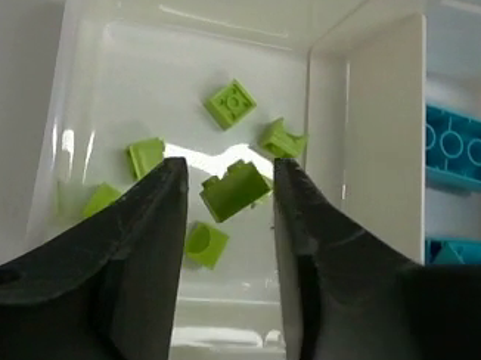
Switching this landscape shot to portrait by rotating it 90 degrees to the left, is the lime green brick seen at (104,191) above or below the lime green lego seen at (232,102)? below
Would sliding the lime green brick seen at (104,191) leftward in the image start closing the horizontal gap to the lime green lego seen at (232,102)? no
